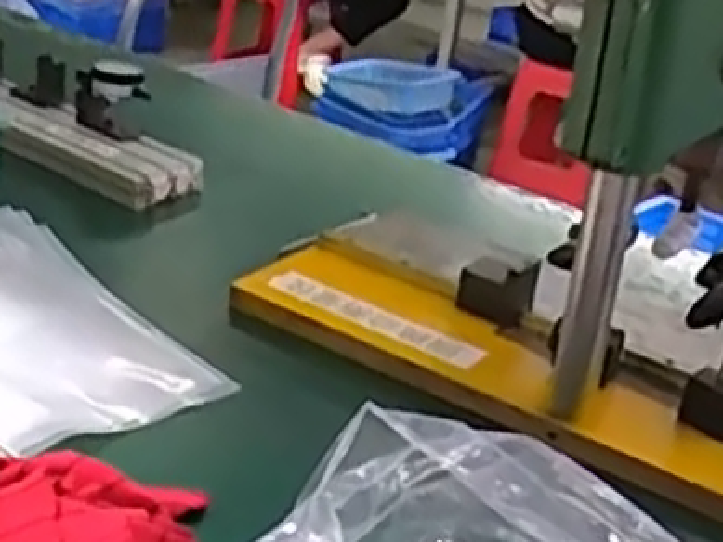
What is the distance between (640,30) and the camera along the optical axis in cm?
69.0

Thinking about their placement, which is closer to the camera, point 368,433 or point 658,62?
point 368,433

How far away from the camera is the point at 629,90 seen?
705 millimetres

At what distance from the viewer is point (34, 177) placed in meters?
1.077

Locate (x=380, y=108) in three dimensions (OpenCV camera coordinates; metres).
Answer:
(0.043, -0.384, 2.857)

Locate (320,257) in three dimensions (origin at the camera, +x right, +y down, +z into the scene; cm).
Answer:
(-3.5, -1.2, 103.3)

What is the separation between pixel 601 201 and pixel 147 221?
19.82 inches

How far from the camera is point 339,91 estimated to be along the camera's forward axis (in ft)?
9.493

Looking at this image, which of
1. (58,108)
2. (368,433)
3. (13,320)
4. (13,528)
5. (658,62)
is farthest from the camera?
(58,108)

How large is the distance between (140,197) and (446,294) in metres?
0.318

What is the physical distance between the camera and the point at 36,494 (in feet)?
2.059

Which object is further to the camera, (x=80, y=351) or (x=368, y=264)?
(x=368, y=264)

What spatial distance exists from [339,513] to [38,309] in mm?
439

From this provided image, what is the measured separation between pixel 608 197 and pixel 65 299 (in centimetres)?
43.3

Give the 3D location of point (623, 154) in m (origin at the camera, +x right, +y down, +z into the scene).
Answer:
(0.155, -0.069, 0.726)

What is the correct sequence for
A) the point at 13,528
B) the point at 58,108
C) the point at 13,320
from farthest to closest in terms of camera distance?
the point at 58,108 > the point at 13,320 > the point at 13,528

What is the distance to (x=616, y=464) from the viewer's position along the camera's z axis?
2.673ft

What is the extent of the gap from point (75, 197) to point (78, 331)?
235mm

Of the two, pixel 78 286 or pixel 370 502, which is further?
pixel 78 286

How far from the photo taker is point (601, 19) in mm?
690

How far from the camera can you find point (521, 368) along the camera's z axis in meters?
0.943

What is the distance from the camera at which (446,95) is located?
9.445ft

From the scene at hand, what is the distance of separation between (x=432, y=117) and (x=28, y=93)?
167.2 centimetres
